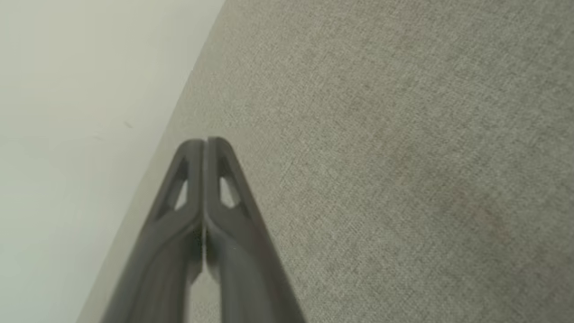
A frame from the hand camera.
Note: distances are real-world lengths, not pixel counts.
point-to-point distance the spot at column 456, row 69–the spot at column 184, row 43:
435 mm
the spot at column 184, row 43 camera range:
539 mm
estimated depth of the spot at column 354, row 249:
176 mm
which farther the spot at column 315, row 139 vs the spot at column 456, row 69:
The spot at column 315, row 139
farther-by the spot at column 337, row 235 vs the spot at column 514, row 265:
50 mm
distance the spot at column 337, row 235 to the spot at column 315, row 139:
49 mm
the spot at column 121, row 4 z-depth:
483 mm
